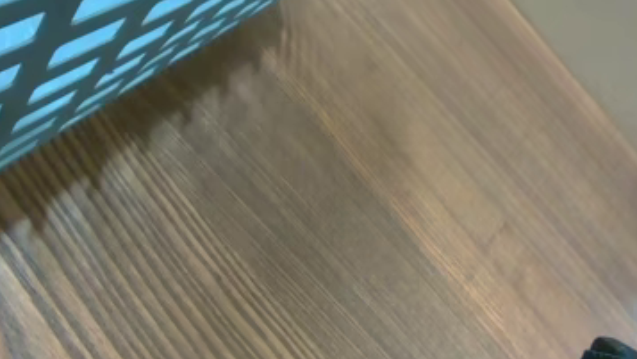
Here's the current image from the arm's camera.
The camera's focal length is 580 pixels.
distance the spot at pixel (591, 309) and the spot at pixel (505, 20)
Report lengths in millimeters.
316 mm

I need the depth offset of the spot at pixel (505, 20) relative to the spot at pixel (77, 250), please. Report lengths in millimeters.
363 mm

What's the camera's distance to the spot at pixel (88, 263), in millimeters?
280 mm

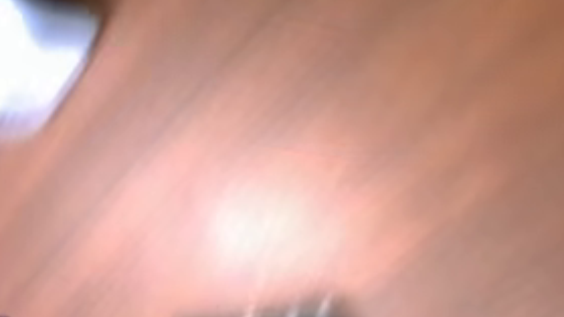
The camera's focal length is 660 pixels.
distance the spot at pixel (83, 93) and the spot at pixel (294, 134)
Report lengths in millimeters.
160 mm

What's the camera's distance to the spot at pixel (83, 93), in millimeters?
459 mm

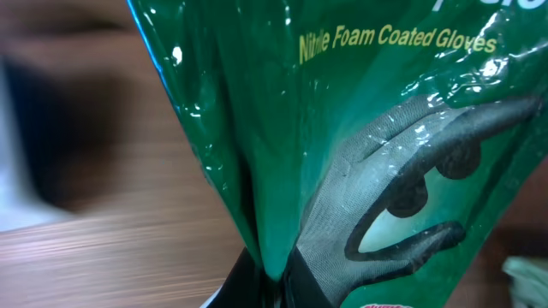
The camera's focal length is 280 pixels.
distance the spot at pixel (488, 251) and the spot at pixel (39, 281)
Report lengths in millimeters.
332 mm

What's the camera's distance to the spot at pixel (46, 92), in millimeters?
215 mm

